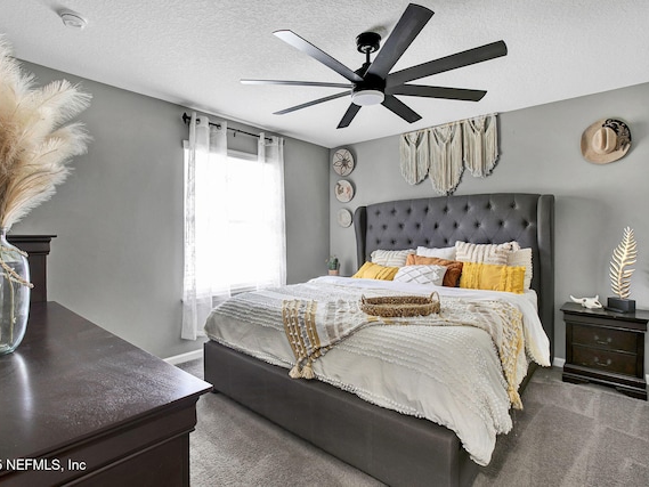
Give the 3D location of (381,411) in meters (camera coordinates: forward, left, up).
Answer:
(1.66, -0.27, -0.81)

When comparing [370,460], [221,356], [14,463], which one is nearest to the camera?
[14,463]

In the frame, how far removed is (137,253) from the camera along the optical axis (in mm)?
3137

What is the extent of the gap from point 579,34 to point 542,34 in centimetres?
24

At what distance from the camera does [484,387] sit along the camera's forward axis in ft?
5.08

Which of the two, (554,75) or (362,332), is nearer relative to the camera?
(362,332)

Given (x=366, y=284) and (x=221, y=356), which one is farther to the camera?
(x=366, y=284)

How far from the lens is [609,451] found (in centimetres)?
194

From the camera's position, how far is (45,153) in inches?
34.3

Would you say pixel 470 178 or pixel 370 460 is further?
pixel 470 178

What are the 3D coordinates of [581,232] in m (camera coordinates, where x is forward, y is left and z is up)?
(3.18, -2.38, 0.10)

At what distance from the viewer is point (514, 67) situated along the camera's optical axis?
104 inches

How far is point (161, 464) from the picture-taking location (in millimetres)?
603

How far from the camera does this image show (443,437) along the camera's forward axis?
145 centimetres

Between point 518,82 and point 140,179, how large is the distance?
341cm

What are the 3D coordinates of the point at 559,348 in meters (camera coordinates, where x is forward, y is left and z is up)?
(3.26, -2.23, -1.00)

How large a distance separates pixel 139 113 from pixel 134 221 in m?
0.99

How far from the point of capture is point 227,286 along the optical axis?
368 cm

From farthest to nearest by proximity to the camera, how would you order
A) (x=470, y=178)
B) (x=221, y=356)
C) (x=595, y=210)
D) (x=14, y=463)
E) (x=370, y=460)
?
1. (x=470, y=178)
2. (x=595, y=210)
3. (x=221, y=356)
4. (x=370, y=460)
5. (x=14, y=463)

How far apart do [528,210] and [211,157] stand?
3201 mm

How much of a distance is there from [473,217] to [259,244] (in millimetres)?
2404

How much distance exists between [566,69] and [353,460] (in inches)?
123

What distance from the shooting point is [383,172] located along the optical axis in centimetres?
450
